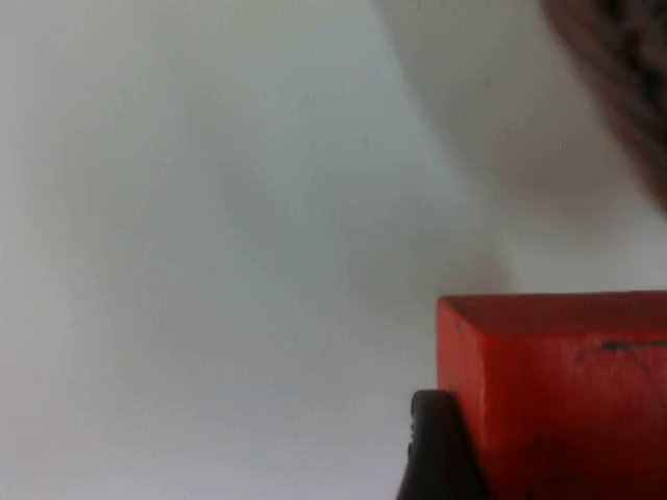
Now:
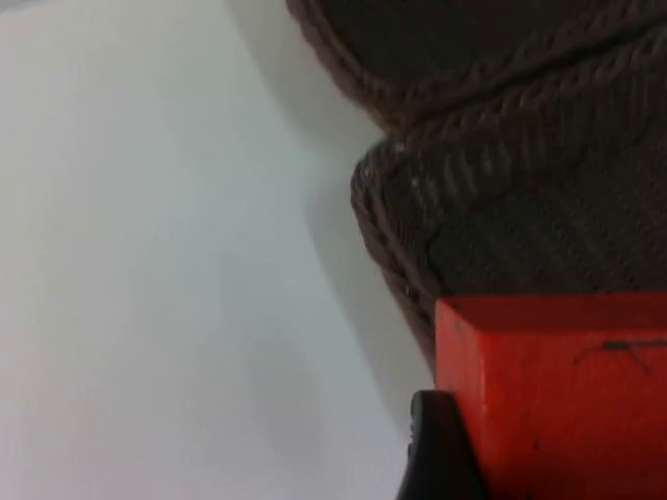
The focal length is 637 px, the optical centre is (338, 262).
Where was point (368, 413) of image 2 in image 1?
[374, 122]
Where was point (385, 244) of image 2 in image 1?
out of view
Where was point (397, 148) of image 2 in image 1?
out of view
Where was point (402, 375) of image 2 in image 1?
[435, 54]
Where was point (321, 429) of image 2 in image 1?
[293, 152]
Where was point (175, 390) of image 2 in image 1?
[29, 88]
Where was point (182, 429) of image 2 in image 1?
[50, 156]
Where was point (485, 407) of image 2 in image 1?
on the gripper
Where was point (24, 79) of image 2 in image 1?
out of view
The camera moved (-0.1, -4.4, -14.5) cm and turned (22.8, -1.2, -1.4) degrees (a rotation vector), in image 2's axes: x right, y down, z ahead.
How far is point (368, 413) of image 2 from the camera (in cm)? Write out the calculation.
Match in image 1: (374, 122)
Lens distortion: small
Without the rotation = (374, 122) rotated by (-22.8, 1.2, 1.4) degrees = (388, 380)
Disparity in y = 380 − 413 = -33 px
Pixels from centre = 380 − 262 = 118 px
Depth = (focal length × move down − pixels from centre × move ahead) / disparity = (637 × (-4.4) − 118 × (-14.5)) / (-33) = (-2802.8 − (-1711)) / (-33) = -1091.8 / (-33) = 33.1 cm
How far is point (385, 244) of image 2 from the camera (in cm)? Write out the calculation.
Match in image 1: out of view, so can't triangulate
Depth by eye ≈ 31.1 cm
